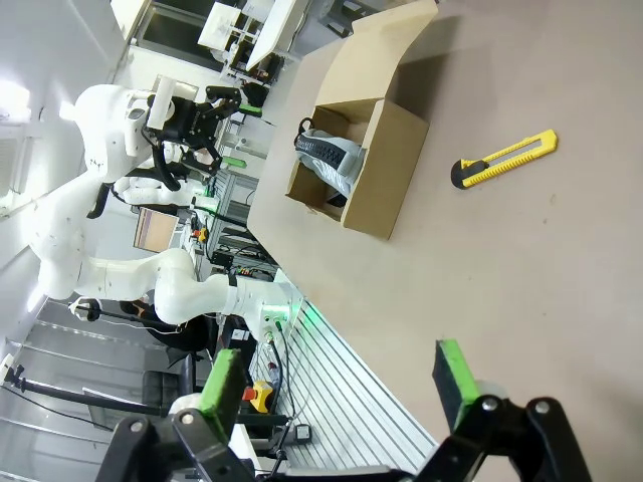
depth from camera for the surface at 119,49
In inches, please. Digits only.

175.1

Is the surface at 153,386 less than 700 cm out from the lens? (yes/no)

yes

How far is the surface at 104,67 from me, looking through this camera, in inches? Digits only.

163.6

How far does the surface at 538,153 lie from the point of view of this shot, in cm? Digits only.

31.5

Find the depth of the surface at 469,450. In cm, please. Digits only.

7.7

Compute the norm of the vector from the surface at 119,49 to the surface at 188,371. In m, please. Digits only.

4.944

